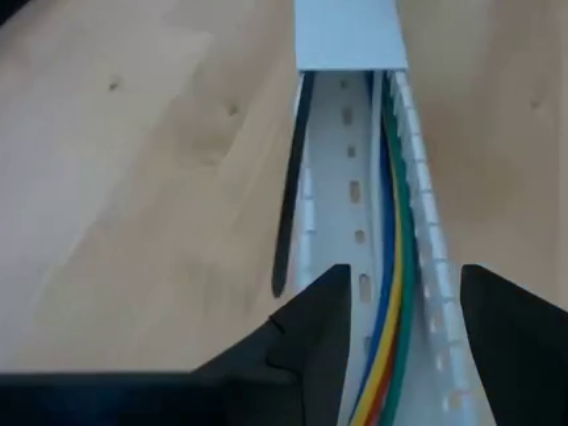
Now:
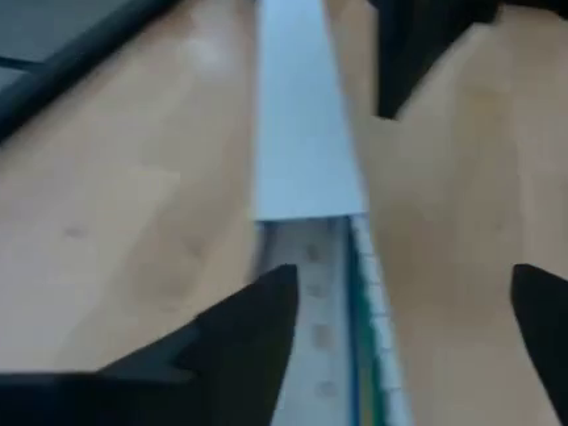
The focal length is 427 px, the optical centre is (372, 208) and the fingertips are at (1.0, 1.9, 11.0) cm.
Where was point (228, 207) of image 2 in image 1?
[263, 68]
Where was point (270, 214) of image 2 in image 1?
[310, 65]
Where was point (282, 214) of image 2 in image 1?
[323, 65]
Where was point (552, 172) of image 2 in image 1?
out of view
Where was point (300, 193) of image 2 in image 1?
[345, 41]
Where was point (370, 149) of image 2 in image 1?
[409, 19]
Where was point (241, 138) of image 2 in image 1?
out of view
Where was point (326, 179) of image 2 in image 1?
[367, 28]
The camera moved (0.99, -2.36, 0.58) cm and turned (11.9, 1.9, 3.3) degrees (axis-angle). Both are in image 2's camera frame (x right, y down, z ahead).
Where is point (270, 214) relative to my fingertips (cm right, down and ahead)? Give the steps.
Same point in image 1: (310, 65)
Lens distortion: small
With the camera's turn undone = (310, 65) rotated by (-11.9, -1.9, -3.3) degrees = (293, 162)
Parallax in y = 162 - 214 = -52 px
Pixels from centre = 162 - 208 = -46 px
Depth = (focal length * move down - pixels from centre * move ahead) / parallax = (427 * (-2.36) - (-46) * 0.58) / (-52) = (-1007.72 - (-26.68)) / (-52) = -981.04 / (-52) = 18.9 cm
Right of the camera = (x - centre x) * depth / focal length = (270 - 372) * 18.9 / 427 = -4.5 cm
Down from the camera = (y - centre y) * depth / focal length = (214 - 208) * 18.9 / 427 = 0.3 cm
From the fingertips = (right, down, depth) - fingertips = (-4.5, 0.3, 18.9) - (1.0, 1.9, 11.0) = (-5.5, -1.6, 7.9) cm
Between the fingers? no
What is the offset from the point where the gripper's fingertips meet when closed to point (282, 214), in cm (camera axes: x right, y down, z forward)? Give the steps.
Same point in image 1: (323, 65)
Lens distortion: small
With the camera's turn undone = (323, 65) rotated by (-11.9, -1.9, -3.3) degrees = (306, 161)
Parallax in y = 161 - 214 = -53 px
Pixels from centre = 161 - 208 = -47 px
Depth = (focal length * move down - pixels from centre * move ahead) / parallax = (427 * (-2.36) - (-47) * 0.58) / (-53) = (-1007.72 - (-27.26)) / (-53) = -980.46 / (-53) = 18.5 cm
Right of the camera = (x - centre x) * depth / focal length = (282 - 372) * 18.5 / 427 = -3.9 cm
Down from the camera = (y - centre y) * depth / focal length = (214 - 208) * 18.5 / 427 = 0.3 cm
From the fingertips = (right, down, depth) - fingertips = (-3.9, 0.3, 18.5) - (1.0, 1.9, 11.0) = (-4.9, -1.6, 7.5) cm
Between the fingers? no
